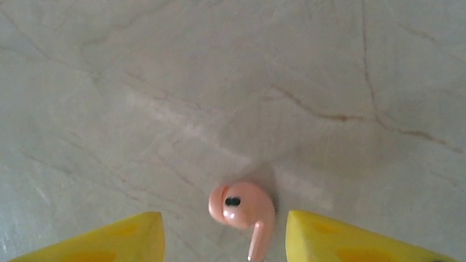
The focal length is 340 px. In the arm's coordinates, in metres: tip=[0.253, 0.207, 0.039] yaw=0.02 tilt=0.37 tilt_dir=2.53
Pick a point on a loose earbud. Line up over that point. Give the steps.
Loose earbud: pixel (244, 211)
Spot straight below the gripper: (248, 182)
Error right in the picture ≈ 0.000 m
Error up in the picture ≈ -0.010 m
Picture right, in the arm's axes = (cos(yaw), sin(yaw)) = (cos(0.02), sin(0.02)) = (1.000, 0.020)
Picture up, in the arm's axes = (-sin(yaw), cos(yaw)) = (-0.020, 1.000)
Move = error right × picture right + error up × picture up = 0.000 × (1.000, 0.020) + (-0.010) × (-0.020, 1.000) = (0.000, -0.010) m
New position = tip + move = (0.253, 0.207) + (0.000, -0.010) = (0.253, 0.197) m
Distance to move = √(0.000² + (-0.010)²) = 0.010 m
Lined up already (within 0.02 m)? 0.010 < 0.02, so yes
